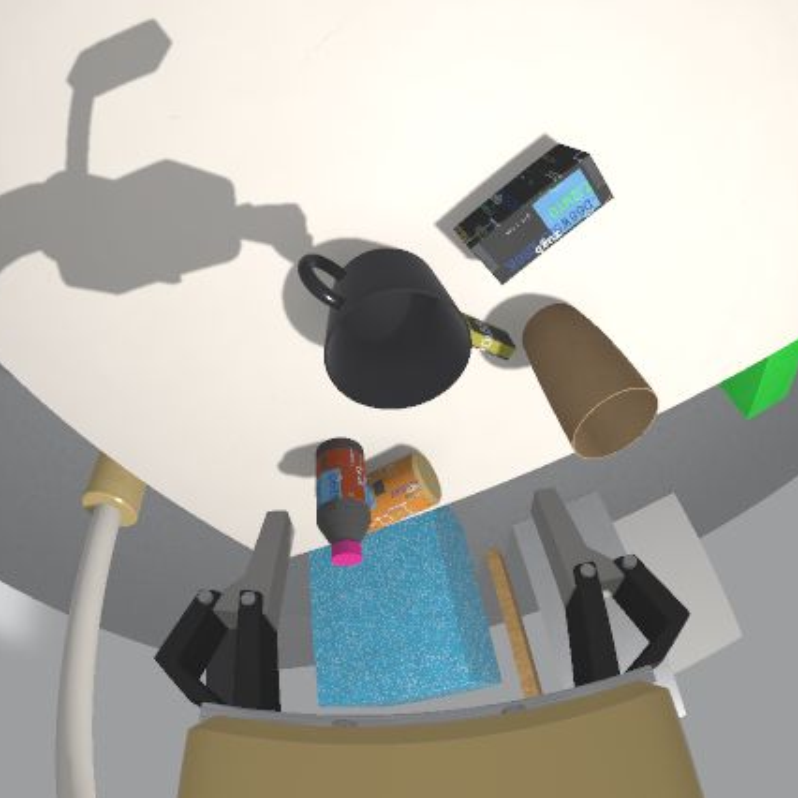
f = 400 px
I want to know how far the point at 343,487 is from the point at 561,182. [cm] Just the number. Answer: 32
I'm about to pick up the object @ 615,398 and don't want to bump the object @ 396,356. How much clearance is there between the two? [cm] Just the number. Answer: 8
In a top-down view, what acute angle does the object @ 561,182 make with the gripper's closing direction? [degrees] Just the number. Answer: 41
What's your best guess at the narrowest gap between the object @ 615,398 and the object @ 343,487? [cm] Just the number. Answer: 20
